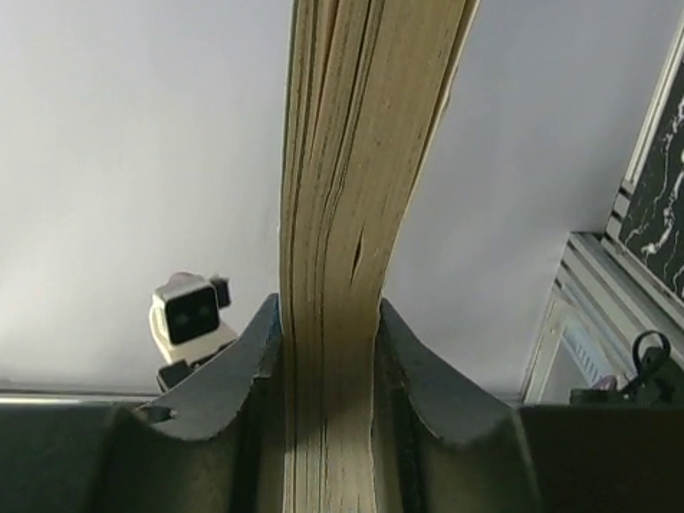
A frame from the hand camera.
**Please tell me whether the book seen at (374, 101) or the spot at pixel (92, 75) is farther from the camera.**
the spot at pixel (92, 75)

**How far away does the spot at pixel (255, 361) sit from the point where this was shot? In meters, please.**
0.102 m

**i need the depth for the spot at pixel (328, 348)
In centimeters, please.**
11.5 cm

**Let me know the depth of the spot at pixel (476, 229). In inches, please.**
28.1 in

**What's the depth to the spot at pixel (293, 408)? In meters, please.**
0.120 m

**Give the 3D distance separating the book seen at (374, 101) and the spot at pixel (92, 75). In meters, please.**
0.593 m

